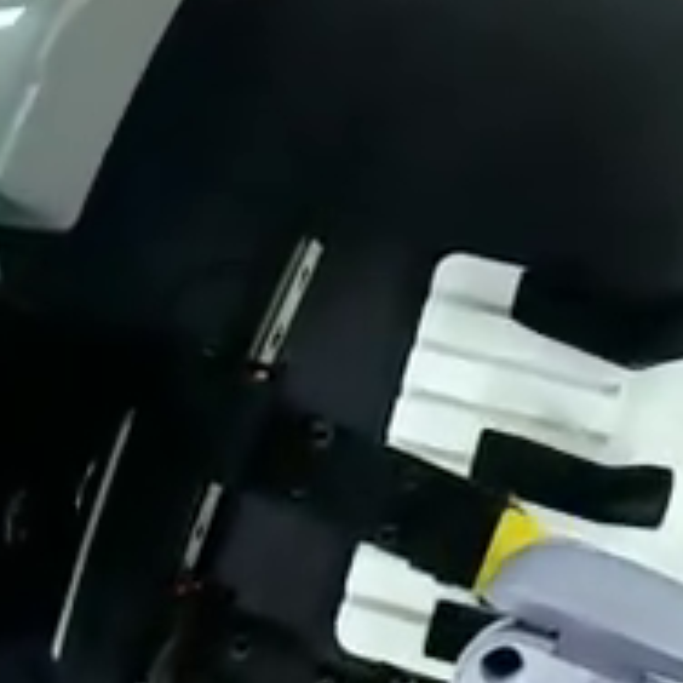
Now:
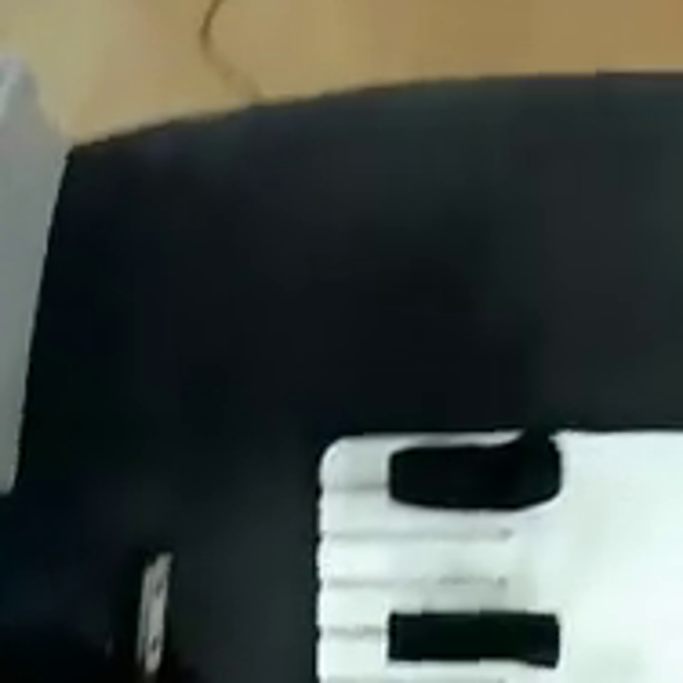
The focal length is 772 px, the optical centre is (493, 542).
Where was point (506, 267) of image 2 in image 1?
[668, 145]
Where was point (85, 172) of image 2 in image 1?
out of view
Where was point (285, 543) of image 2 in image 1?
[366, 346]
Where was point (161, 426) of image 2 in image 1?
[259, 200]
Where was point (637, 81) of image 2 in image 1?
out of view
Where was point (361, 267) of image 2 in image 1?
[519, 102]
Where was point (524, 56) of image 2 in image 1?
hidden
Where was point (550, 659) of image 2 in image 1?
[652, 517]
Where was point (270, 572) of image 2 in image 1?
[341, 373]
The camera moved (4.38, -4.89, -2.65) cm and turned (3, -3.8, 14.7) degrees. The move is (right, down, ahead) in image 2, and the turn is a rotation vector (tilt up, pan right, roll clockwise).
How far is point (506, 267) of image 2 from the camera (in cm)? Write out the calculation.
Match in image 1: (668, 145)
Lens distortion: too large to triangulate
Depth by eye ≈ 31.9 cm
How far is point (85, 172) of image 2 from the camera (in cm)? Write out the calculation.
Match in image 1: out of view, so can't triangulate
Depth by eye ≈ 35.9 cm
